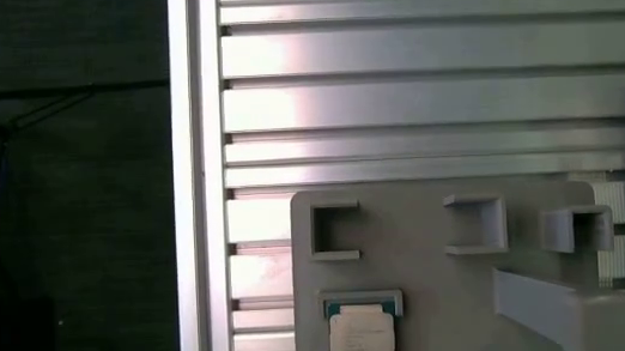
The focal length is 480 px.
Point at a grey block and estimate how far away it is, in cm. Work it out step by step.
Position in the image: (593, 322)
Edges: (560, 346), (570, 286)
Size in pixels = √((570 - 560)² + (346 - 286)²) = 61 px
Physical size ≈ 2.7 cm
Distance from the camera = focal length × physical size / size in pixels = 480 × 2.7 / 61 = 21.2 cm
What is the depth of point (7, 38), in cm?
119.5
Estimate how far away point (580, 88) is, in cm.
34.7
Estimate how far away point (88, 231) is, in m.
1.18
